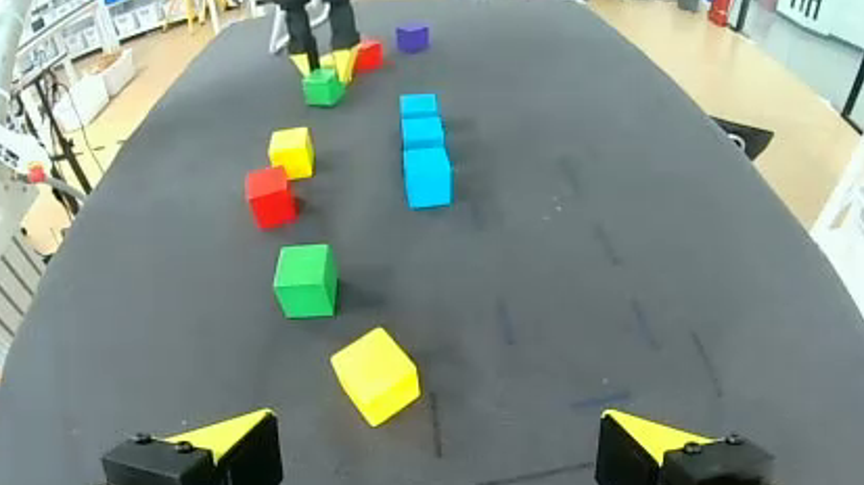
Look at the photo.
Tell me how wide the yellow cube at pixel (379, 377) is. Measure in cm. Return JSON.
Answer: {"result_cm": 3}
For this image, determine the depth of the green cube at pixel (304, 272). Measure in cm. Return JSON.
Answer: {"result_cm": 23}
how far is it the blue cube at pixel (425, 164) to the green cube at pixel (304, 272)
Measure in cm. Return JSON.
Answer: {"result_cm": 12}
